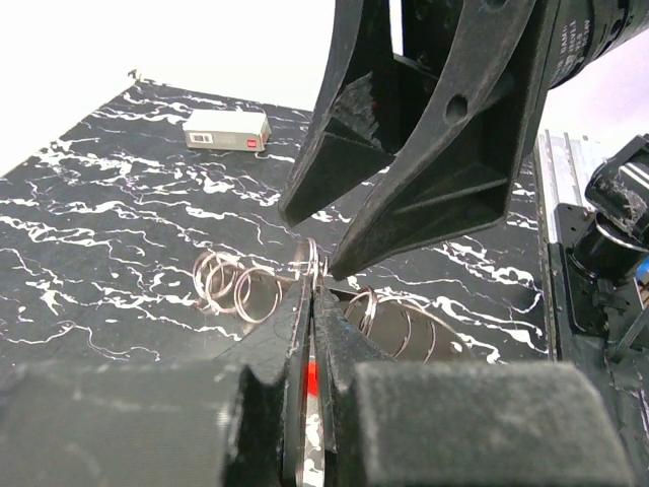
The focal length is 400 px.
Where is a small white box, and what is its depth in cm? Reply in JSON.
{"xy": [210, 129], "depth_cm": 56.8}
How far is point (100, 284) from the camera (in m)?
0.416
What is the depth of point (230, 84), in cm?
73.7
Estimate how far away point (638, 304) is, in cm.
39.9
